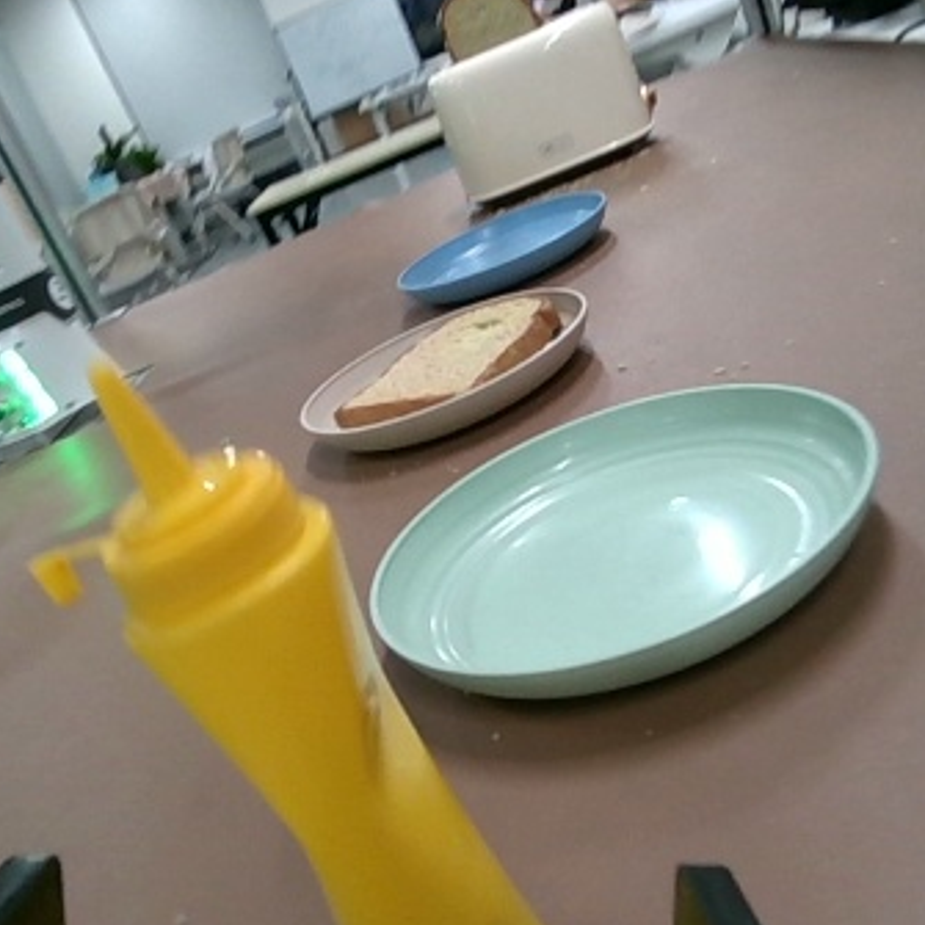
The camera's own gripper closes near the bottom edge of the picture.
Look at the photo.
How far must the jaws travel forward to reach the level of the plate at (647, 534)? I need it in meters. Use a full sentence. The fingertips would draw even with the plate at (647, 534) after a forward move of 0.265 meters.
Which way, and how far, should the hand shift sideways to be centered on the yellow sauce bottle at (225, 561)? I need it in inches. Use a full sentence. To line the gripper up with the yellow sauce bottle at (225, 561), it needs to move 1.1 inches to the left.
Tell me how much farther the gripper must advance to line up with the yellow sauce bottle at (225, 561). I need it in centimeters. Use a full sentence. The gripper's remaining advance to be level with the yellow sauce bottle at (225, 561) is 3.1 centimeters.
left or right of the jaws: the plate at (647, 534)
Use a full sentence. The plate at (647, 534) lies to the gripper's right.
